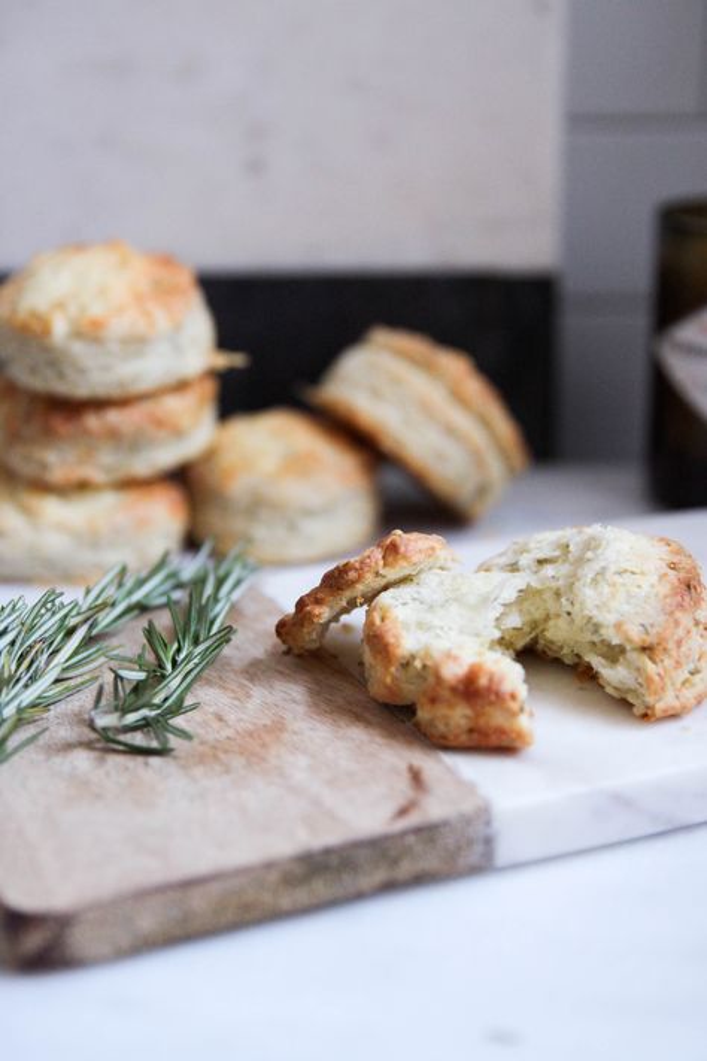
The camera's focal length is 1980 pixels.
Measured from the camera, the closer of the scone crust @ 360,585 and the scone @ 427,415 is the scone crust.
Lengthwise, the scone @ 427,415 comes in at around 6.9 cm.
